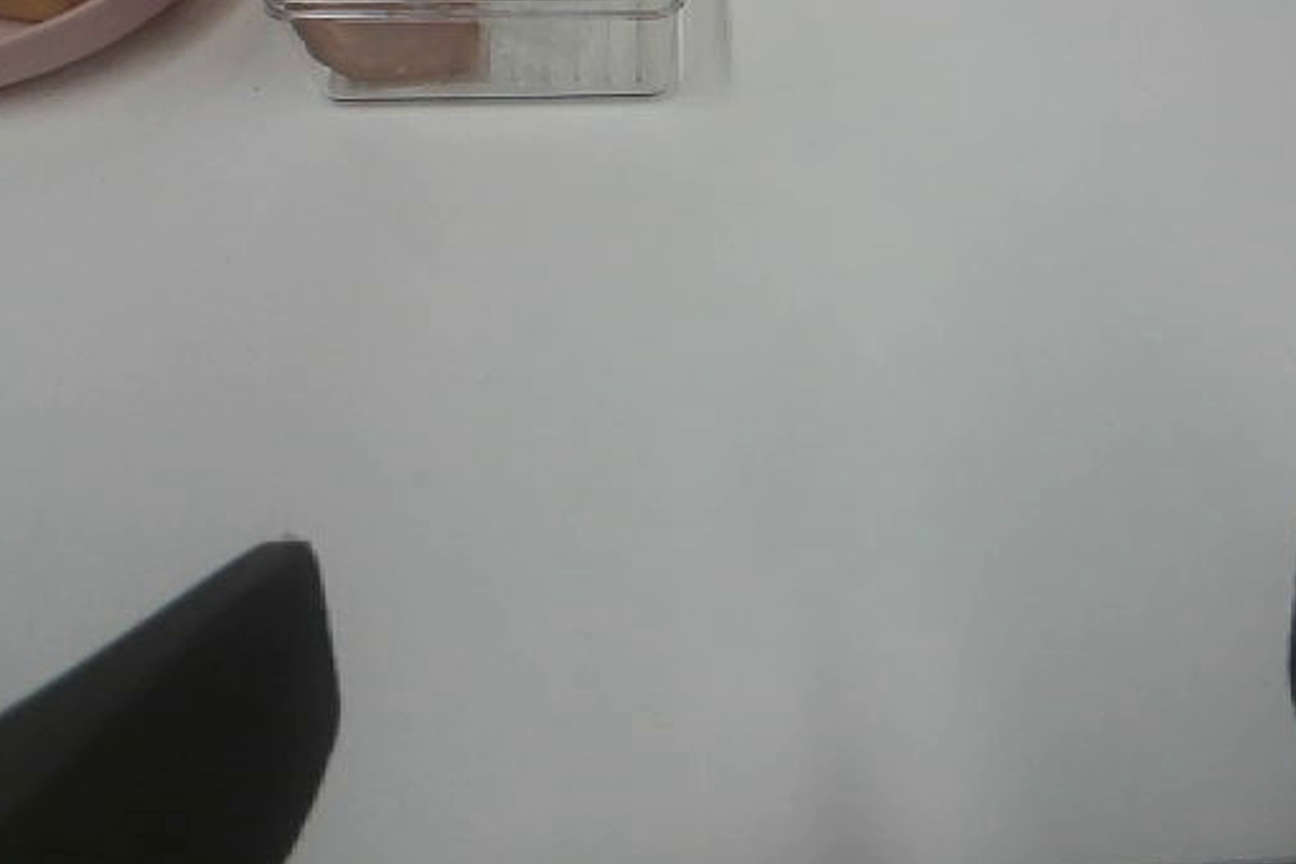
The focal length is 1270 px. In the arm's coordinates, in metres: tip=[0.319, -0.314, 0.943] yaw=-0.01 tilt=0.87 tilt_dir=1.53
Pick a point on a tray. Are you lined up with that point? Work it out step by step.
Tray: pixel (489, 59)
Spot straight below the gripper: (736, 839)
Gap right in the picture ≈ -0.089 m
Gap up in the picture ≈ 0.248 m
Picture right, in the arm's axes = (cos(yaw), sin(yaw)) = (cos(-0.01), sin(-0.01)) = (1.000, -0.010)
Picture up, in the arm's axes = (-sin(yaw), cos(yaw)) = (0.010, 1.000)
Move = gap right × picture right + gap up × picture up = -0.089 × (1.000, -0.010) + 0.248 × (0.010, 1.000) = (-0.087, 0.249) m
New position = tip + move = (0.319, -0.314) + (-0.087, 0.249) = (0.232, -0.065) m
Distance to move = √((-0.087)² + 0.249²) = 0.264 m
Lined up (within 0.02 m)? 0.264 ≥ 0.02, so no
